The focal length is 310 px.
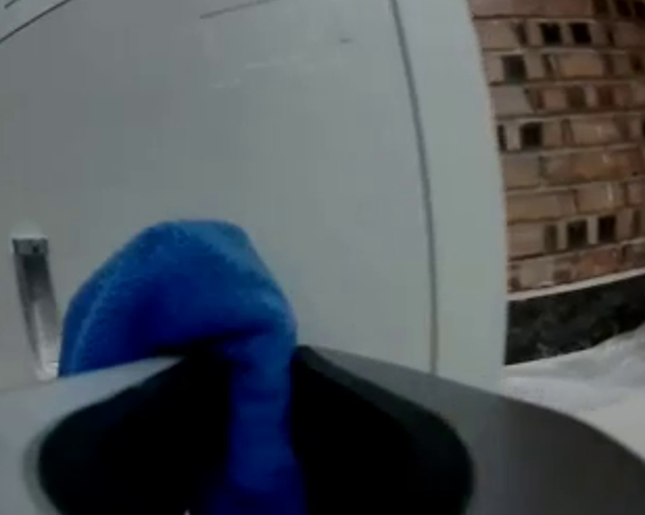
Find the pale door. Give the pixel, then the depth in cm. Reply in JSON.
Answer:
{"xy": [213, 99], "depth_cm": 12.1}

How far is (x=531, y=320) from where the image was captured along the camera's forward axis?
0.54m

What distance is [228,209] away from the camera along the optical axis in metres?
0.13

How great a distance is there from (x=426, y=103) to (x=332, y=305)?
0.302ft

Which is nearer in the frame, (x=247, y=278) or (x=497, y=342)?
(x=247, y=278)

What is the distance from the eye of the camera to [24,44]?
11.8 cm

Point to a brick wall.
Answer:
(633, 76)

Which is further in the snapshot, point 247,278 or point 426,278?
point 426,278

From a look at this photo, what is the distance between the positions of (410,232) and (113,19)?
0.606 feet

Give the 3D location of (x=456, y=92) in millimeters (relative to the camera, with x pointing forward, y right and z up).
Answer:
(113, 56, 63)

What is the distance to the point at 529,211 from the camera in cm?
51.8

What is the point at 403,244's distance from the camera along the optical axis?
5.13 inches

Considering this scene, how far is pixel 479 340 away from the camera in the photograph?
137 mm

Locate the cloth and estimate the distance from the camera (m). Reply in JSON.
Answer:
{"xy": [186, 307], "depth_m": 0.085}

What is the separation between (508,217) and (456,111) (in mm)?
487

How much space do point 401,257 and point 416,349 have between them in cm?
4.2

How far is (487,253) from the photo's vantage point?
128 mm

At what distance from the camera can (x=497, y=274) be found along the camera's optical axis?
129 millimetres

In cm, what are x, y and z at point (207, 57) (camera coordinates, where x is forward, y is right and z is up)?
(11.6, -5.0, 9.0)

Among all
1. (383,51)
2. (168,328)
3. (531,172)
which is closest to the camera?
(168,328)
